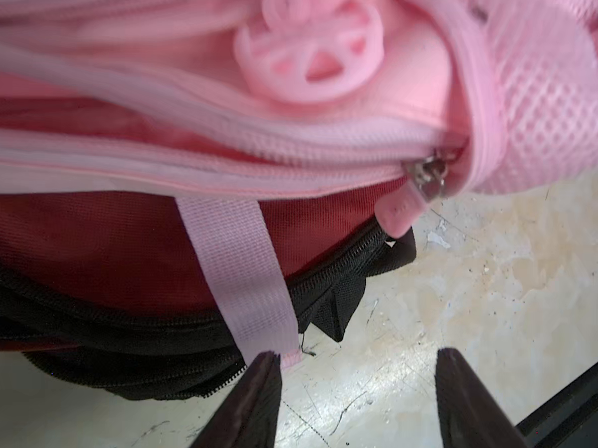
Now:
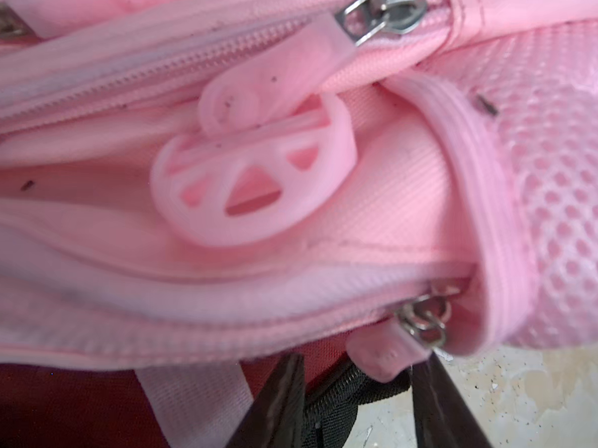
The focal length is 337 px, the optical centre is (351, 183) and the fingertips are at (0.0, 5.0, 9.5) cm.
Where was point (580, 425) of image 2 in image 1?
[558, 301]
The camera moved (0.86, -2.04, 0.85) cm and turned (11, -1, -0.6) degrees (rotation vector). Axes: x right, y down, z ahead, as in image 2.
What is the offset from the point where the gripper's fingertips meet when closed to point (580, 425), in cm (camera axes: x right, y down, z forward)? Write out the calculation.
In image 1: (558, 301)
Lens distortion: small, but non-square pixels can throw off triangulation
Depth ≈ 25.3 cm
Right of the camera ≈ 17.2 cm
Down from the camera ≈ 17.1 cm
From the fingertips = (right, down, depth) - fingertips = (17.2, 17.1, 25.3) - (0.0, 5.0, 9.5) = (17.2, 12.1, 15.8) cm
Between the fingers? no
